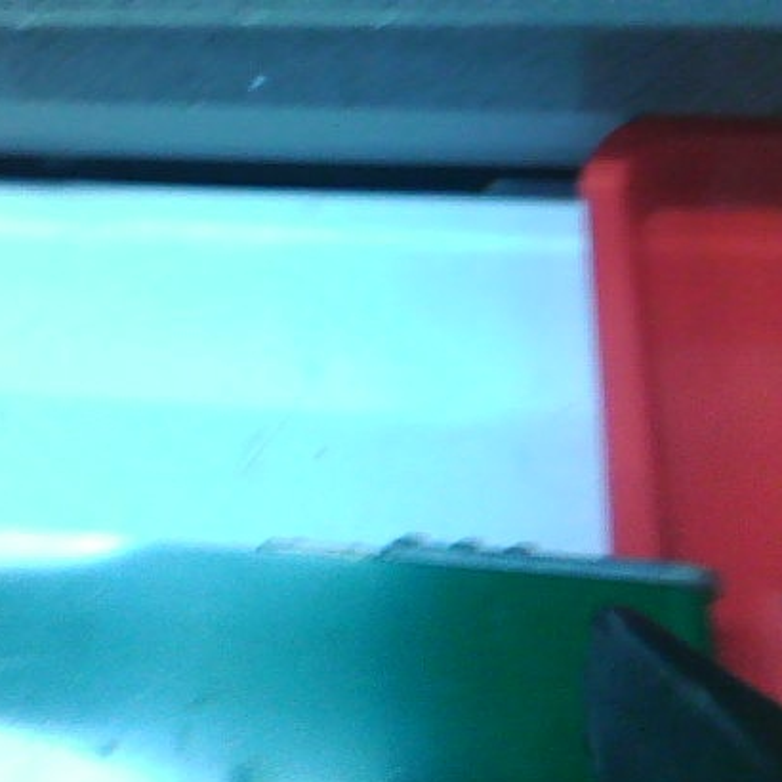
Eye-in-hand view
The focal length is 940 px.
in the cam frame, jaws up or down toward the red plastic tray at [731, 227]

Up, in its own frame.

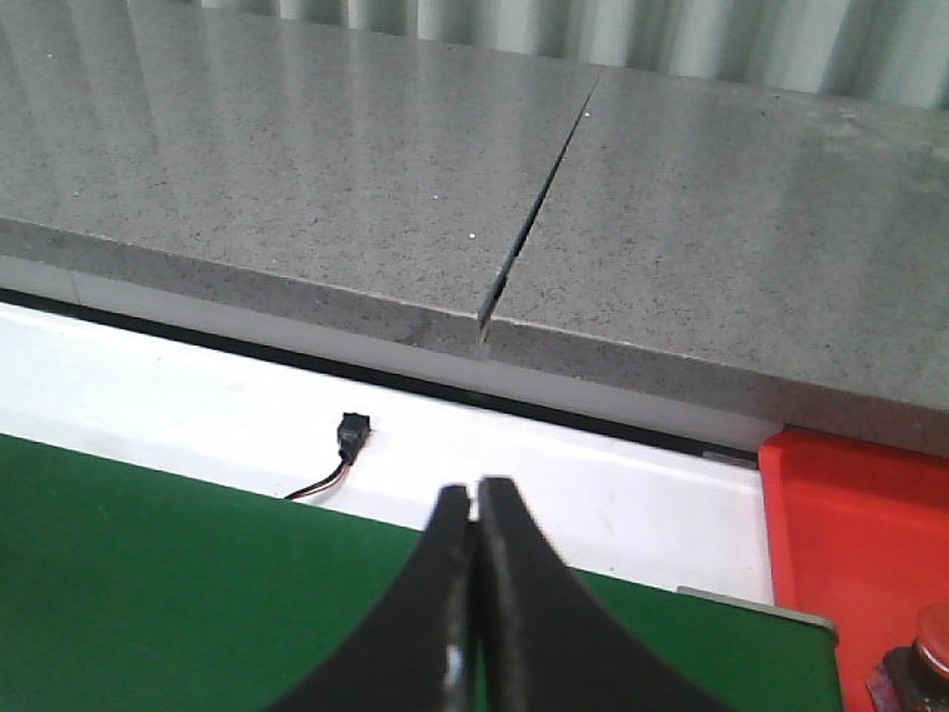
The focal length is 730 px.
in the cam frame, jaws up or down toward the red button

Down, in its own frame.

